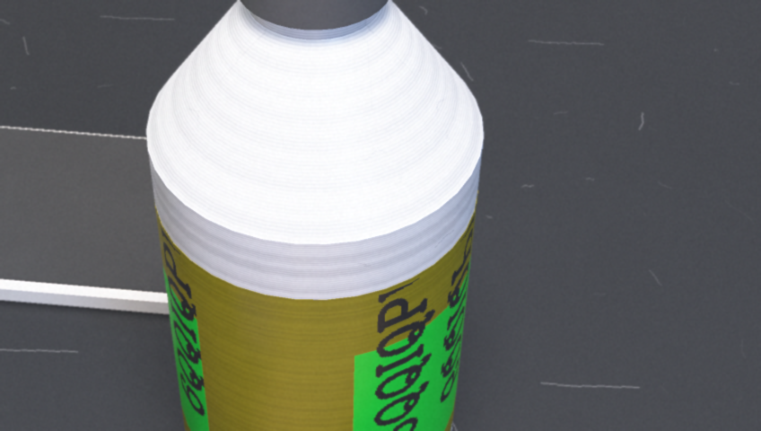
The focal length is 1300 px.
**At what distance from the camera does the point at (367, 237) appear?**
It's roughly 24.7 centimetres from the lens.

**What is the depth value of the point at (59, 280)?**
37.4 centimetres from the camera.

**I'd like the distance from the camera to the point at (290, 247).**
Around 24.7 centimetres.

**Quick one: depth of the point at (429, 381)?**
About 29.4 centimetres from the camera.

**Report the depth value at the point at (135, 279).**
37.5 centimetres, roughly.

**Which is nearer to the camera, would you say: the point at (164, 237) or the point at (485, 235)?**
The point at (164, 237) is nearer the lens.

